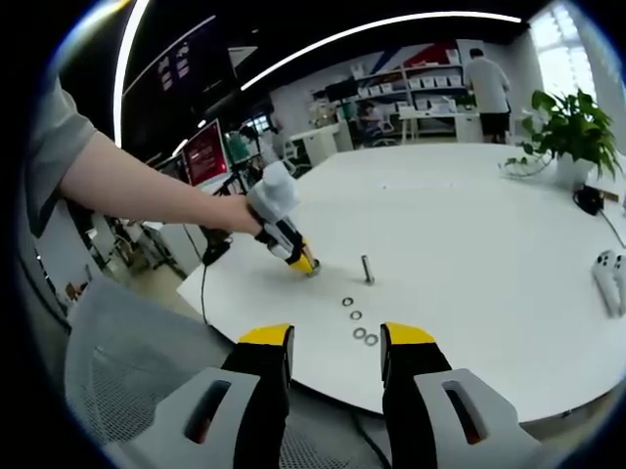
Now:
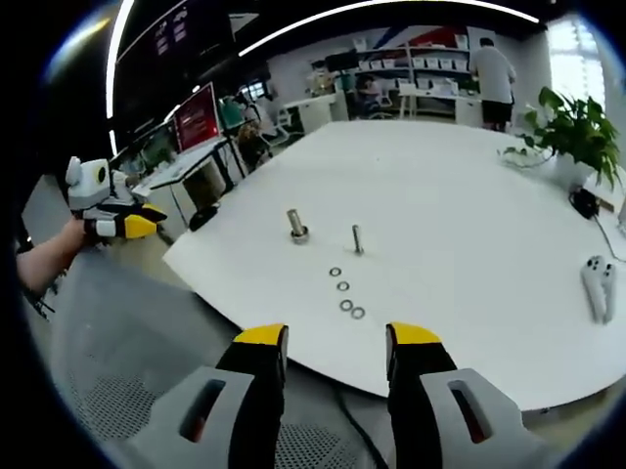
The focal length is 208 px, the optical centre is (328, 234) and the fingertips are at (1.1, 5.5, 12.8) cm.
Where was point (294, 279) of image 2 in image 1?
[308, 311]
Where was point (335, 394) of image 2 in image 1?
[352, 419]
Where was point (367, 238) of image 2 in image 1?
[376, 266]
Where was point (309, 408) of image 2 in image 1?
[324, 431]
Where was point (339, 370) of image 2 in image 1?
[355, 395]
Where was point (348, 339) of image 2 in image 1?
[362, 365]
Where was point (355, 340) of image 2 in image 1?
[369, 366]
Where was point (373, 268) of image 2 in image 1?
[384, 294]
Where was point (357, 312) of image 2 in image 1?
[371, 339]
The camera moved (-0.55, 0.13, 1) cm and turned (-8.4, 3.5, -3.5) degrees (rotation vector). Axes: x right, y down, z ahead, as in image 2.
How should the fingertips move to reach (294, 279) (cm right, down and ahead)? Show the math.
In image 1: (308, 311)
Lens distortion: small
Corrected for the turn = (308, 311) rotated by (8.4, -3.5, 3.5) degrees = (293, 277)
Disparity in y = 277 - 279 = -2 px, too small to triangulate
Depth by eye ≈ 33.2 cm
Right of the camera ≈ -5.5 cm
Down from the camera ≈ 7.4 cm
From the fingertips = (right, down, depth) - fingertips = (-5.5, 7.4, 33.2) - (1.1, 5.5, 12.8) = (-6.6, 1.9, 20.4) cm
Between the fingers? no
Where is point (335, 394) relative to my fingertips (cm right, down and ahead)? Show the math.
In image 1: (352, 419)
Lens distortion: too large to triangulate
Depth by eye ≈ 18.7 cm
Right of the camera ≈ 0.9 cm
Down from the camera ≈ 18.4 cm
From the fingertips = (right, down, depth) - fingertips = (0.9, 18.4, 18.7) - (1.1, 5.5, 12.8) = (-0.2, 12.9, 5.9) cm
Between the fingers? no
